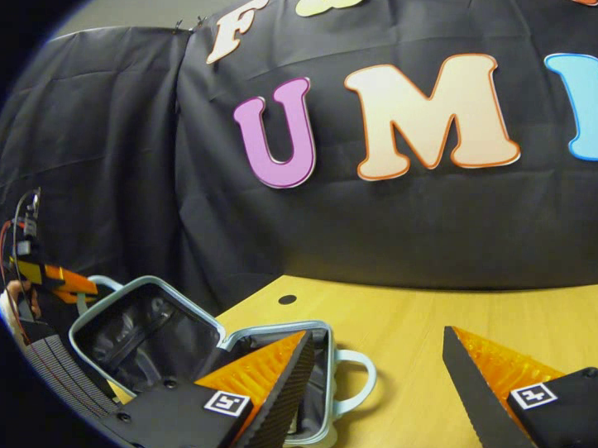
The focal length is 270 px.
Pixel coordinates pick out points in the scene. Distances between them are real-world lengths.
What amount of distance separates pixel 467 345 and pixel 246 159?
815mm

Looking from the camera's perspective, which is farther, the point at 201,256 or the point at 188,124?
the point at 201,256

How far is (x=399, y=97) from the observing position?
511 mm

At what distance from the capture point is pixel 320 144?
647 millimetres

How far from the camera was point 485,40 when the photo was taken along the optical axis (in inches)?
14.37

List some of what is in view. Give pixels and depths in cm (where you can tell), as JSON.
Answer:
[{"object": "suitcase", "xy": [177, 345]}, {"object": "tabletop", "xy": [491, 328], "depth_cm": 40.2}]

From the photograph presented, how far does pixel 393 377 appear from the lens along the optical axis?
0.383m

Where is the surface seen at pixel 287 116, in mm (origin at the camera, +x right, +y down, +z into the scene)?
(-46, -319, 661)

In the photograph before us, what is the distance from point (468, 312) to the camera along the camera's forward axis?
1.573 feet

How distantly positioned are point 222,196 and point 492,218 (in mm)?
828

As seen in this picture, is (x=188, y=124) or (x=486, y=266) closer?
(x=486, y=266)

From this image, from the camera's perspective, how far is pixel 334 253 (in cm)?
73.3

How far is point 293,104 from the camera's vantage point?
634mm

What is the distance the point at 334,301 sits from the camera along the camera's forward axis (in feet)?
2.323

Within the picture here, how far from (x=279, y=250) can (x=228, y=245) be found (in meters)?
0.257

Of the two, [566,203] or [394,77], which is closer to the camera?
[566,203]

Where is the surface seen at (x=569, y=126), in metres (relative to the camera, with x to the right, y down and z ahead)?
(0.541, -0.244, 0.298)

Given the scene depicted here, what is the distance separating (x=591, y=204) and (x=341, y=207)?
24.45 inches
